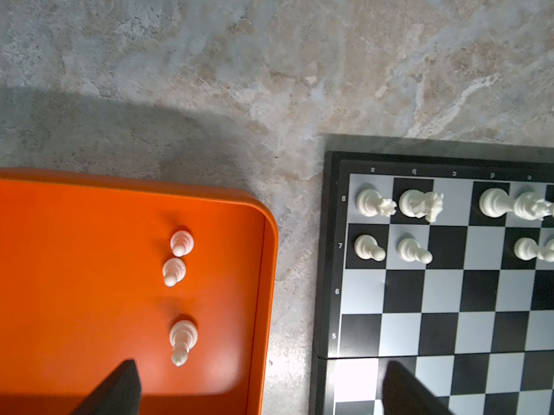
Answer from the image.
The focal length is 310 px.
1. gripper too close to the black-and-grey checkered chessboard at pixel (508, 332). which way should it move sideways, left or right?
left
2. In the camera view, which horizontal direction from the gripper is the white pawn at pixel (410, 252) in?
right
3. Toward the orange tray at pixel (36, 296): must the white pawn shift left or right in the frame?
left
